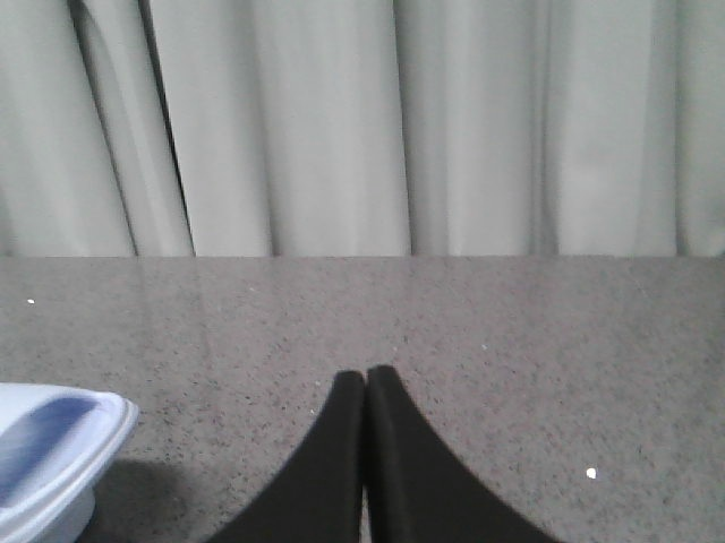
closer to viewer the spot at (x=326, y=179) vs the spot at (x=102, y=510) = The spot at (x=102, y=510)
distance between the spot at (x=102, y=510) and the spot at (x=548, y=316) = 37.6 cm
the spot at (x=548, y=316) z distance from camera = 50.2 cm
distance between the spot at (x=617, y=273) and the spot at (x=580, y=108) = 17.5 cm
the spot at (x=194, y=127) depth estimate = 61.4 cm
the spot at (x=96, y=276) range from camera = 63.8 cm
